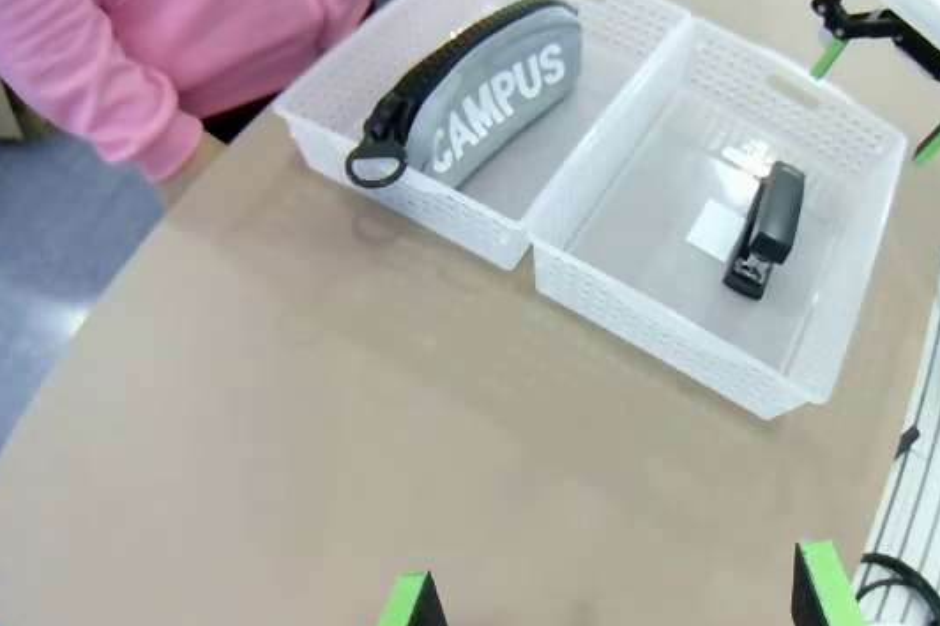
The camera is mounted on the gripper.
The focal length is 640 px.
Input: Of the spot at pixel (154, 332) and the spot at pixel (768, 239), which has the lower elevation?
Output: the spot at pixel (154, 332)
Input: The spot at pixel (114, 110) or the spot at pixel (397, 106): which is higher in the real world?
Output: the spot at pixel (397, 106)
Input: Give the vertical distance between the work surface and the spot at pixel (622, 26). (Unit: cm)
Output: roughly 3.4 centimetres
